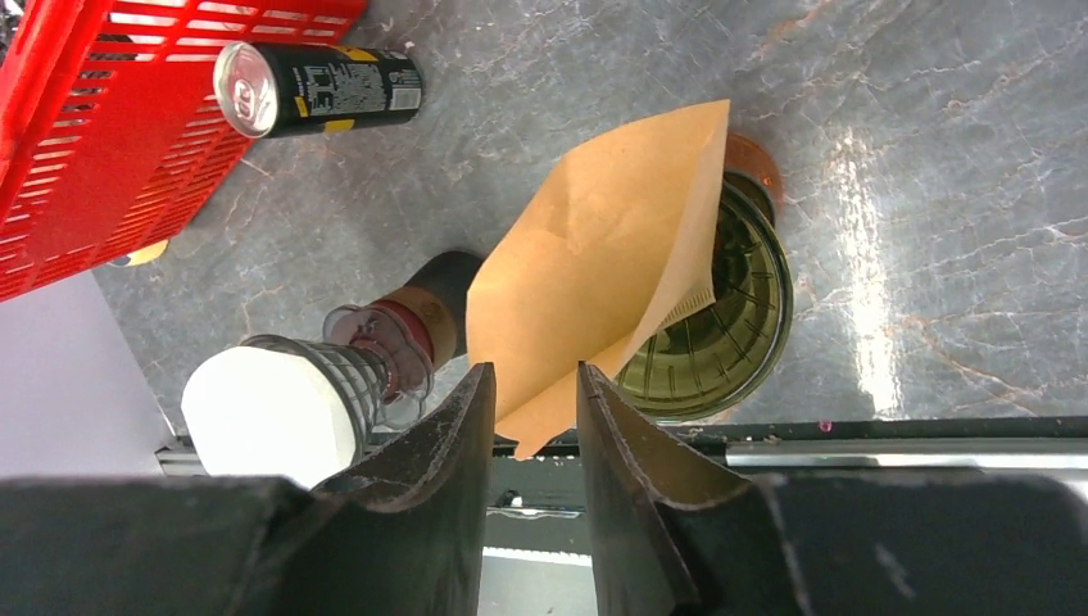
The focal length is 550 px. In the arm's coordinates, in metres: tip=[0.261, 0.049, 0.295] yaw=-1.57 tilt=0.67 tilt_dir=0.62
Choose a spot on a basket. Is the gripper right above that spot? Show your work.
Basket: pixel (122, 146)
Spot straight below the gripper: (583, 325)
Offset right in the image ≈ -0.376 m
Offset up in the image ≈ 0.044 m
Image right, in the arm's axes = (cos(yaw), sin(yaw)) = (cos(-1.57), sin(-1.57)) = (0.001, -1.000)
Image up, in the arm's axes = (-sin(yaw), cos(yaw)) = (1.000, 0.001)
Move = offset right · image right + offset up · image up = -0.376 · (0.001, -1.000) + 0.044 · (1.000, 0.001) = (0.044, 0.376) m
Target = tip + move = (0.261, 0.049) + (0.044, 0.376) = (0.305, 0.425) m
Distance to move = √(0.044² + 0.376²) = 0.379 m
Lined up (within 0.02 m)? 0.379 ≥ 0.02, so no
